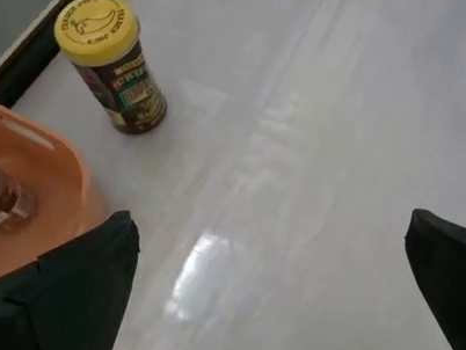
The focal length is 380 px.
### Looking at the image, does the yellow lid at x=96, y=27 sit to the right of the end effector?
no

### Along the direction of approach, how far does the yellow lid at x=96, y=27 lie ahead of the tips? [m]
~0.14 m

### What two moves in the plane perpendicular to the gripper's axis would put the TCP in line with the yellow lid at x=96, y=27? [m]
left: 0.10 m, then up: 0.06 m

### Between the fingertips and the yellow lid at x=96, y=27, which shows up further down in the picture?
the fingertips

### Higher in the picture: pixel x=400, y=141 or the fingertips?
pixel x=400, y=141

